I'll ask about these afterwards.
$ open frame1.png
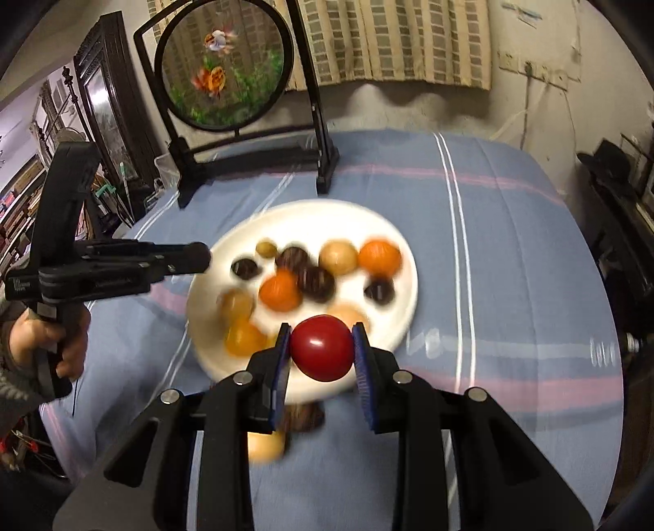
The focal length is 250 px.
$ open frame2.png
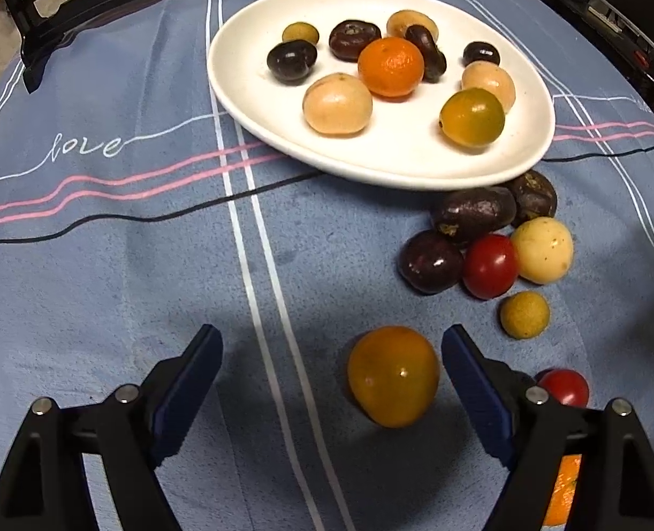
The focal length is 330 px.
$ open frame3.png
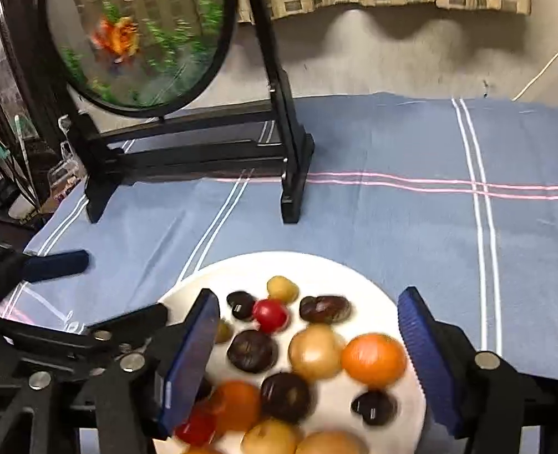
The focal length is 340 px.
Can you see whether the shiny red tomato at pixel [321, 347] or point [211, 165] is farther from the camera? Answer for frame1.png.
point [211, 165]
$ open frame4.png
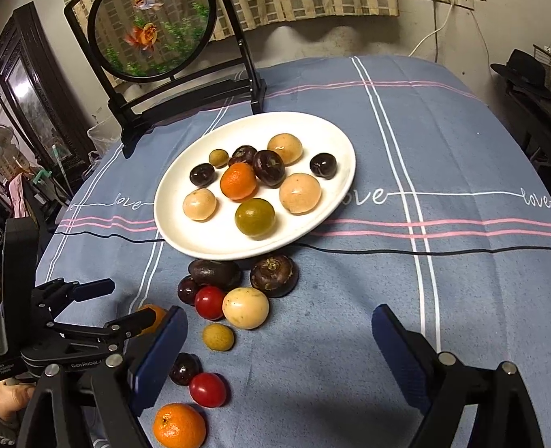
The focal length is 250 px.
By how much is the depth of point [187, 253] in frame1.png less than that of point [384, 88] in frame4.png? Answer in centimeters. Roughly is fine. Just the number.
20
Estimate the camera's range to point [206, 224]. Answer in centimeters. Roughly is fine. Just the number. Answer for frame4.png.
29
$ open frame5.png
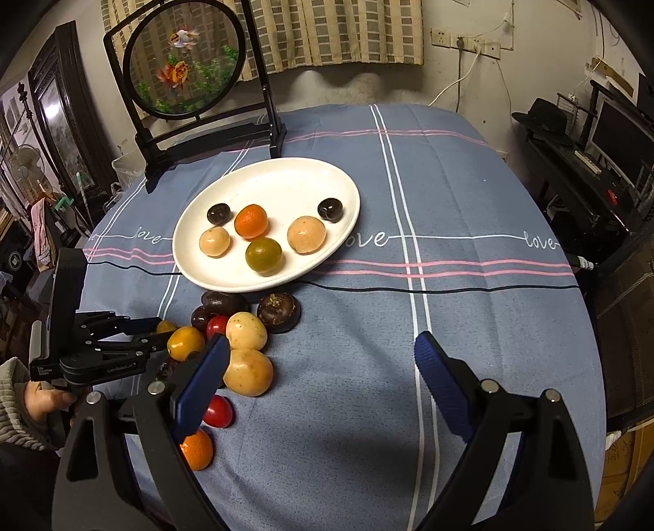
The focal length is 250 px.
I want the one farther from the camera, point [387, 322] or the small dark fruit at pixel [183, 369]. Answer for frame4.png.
small dark fruit at pixel [183, 369]
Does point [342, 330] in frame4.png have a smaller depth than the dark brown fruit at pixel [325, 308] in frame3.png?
Yes
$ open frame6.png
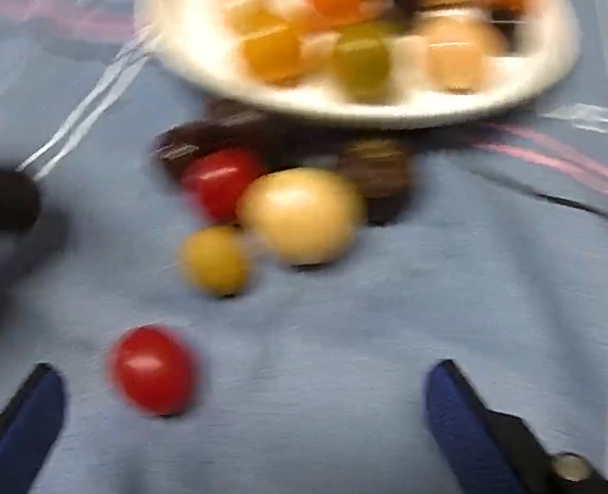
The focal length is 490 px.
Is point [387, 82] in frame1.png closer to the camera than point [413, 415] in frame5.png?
No
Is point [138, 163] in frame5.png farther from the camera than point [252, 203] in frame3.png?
Yes
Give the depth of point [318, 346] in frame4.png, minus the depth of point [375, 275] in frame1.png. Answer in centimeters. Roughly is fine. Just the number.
-7
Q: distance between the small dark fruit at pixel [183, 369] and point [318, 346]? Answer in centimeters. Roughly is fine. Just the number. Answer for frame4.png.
12
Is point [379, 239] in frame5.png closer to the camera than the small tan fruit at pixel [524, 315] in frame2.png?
No
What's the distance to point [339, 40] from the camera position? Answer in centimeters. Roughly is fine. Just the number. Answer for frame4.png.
84
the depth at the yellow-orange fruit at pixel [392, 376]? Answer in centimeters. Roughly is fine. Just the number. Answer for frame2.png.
12
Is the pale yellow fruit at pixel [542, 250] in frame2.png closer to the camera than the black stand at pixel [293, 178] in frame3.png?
Yes
